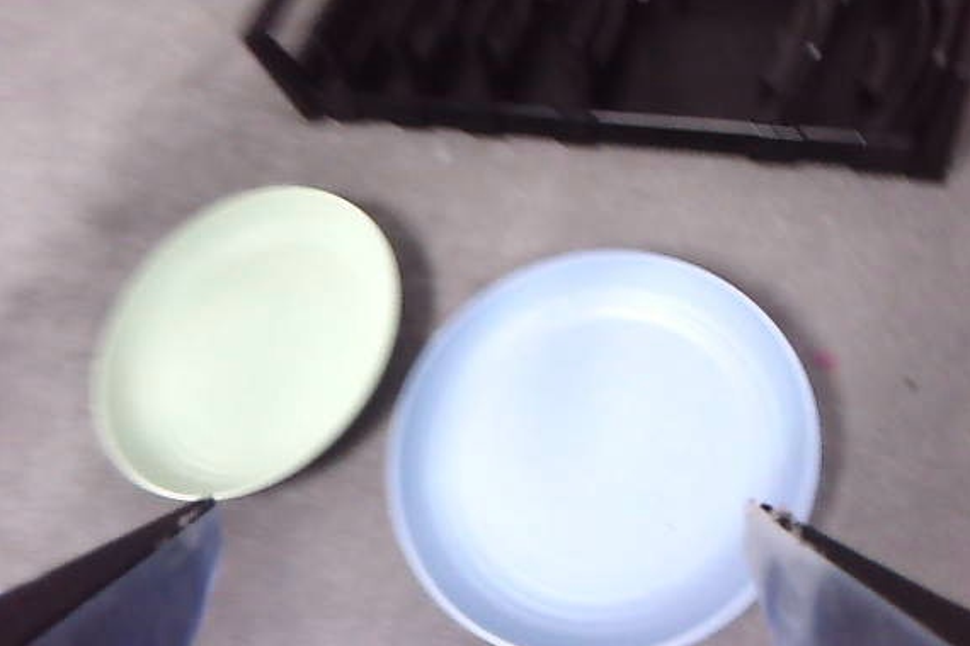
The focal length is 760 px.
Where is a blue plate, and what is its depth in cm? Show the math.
Position in the image: (606, 451)
Edge pixels: (481, 638), (718, 277)
Size in the image = √((718 − 481)² + (638 − 277)²) = 432 px
True size ≈ 20.3 cm
Distance from the camera = focal length × true size / size in the image = 760 × 20.3 / 432 = 35.7 cm
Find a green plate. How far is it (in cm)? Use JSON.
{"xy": [249, 340], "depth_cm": 47.7}
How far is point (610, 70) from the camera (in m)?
0.449
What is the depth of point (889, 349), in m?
0.353
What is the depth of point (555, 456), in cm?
38.5
